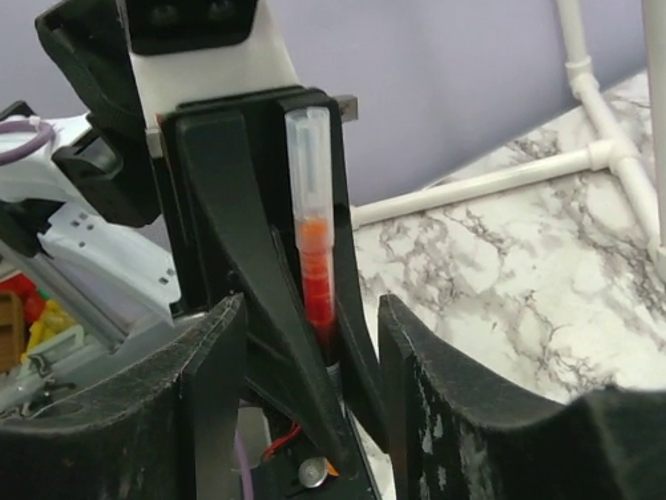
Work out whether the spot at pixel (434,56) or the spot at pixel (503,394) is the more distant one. The spot at pixel (434,56).
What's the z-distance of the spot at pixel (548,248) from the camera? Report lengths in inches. 22.2 inches.
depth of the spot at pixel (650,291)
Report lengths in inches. 18.8 inches.
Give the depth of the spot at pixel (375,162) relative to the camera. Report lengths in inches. 29.5 inches.
